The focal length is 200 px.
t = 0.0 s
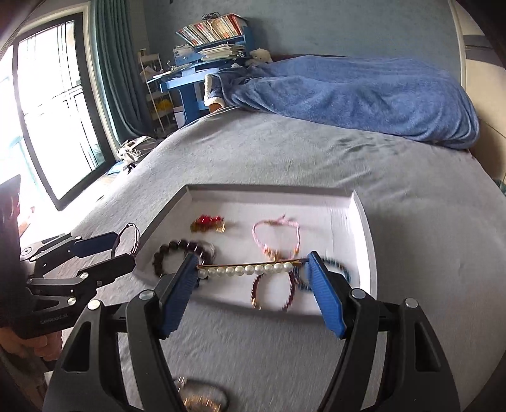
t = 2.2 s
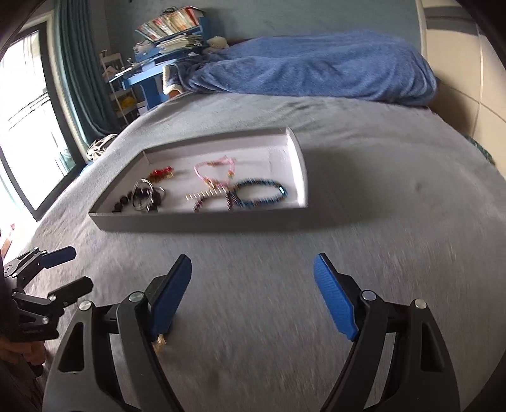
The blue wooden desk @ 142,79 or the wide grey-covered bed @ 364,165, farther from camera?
The blue wooden desk

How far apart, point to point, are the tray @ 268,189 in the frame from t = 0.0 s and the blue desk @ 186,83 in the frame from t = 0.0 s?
57.8 in

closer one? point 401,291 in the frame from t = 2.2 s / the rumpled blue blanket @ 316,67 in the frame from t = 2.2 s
Point 401,291 in the frame from t = 2.2 s

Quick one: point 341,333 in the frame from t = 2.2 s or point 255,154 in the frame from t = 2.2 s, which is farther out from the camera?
Point 255,154 in the frame from t = 2.2 s

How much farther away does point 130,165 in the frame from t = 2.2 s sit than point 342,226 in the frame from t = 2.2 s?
4.8 in

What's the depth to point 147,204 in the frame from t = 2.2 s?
10.1 in

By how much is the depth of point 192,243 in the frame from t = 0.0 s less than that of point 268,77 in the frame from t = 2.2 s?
18.8 in

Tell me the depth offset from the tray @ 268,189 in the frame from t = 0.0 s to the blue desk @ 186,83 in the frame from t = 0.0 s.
37.9 in

